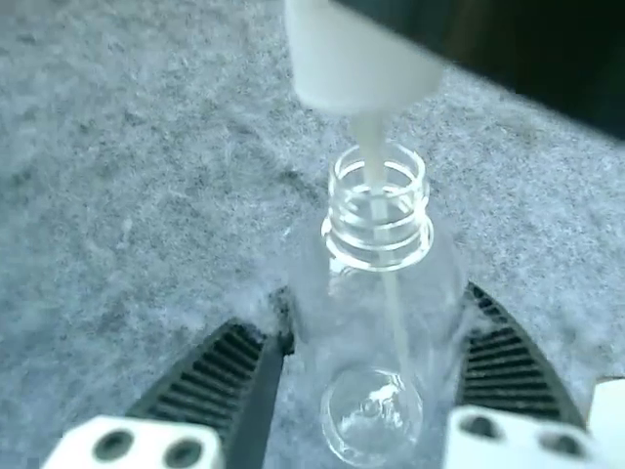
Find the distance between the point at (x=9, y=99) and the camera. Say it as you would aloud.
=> Nineteen centimetres
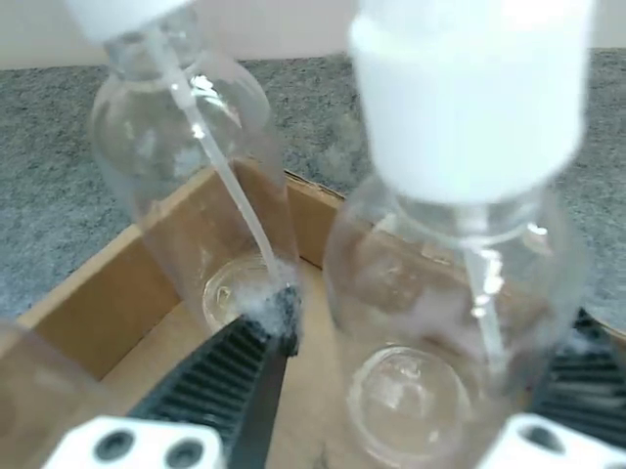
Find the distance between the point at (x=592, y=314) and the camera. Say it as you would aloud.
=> Fifteen centimetres
